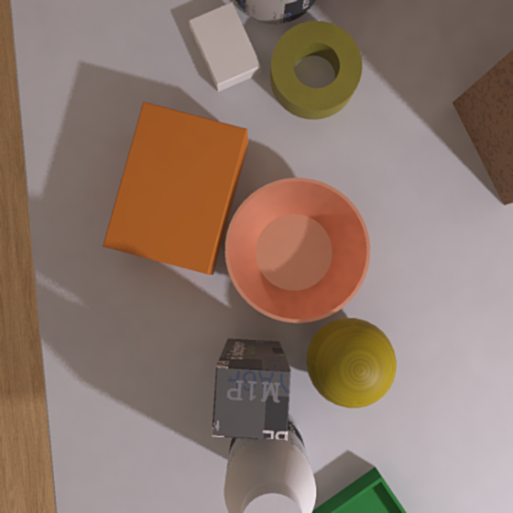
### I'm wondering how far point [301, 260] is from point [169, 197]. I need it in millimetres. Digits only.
101

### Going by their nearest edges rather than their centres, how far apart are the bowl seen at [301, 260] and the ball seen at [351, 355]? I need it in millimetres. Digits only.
6

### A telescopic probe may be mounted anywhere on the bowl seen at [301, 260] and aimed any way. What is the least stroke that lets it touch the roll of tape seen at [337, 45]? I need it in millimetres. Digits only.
53

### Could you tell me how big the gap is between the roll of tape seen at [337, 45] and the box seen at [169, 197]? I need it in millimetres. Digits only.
38

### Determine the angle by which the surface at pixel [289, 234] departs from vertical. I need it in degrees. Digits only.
90

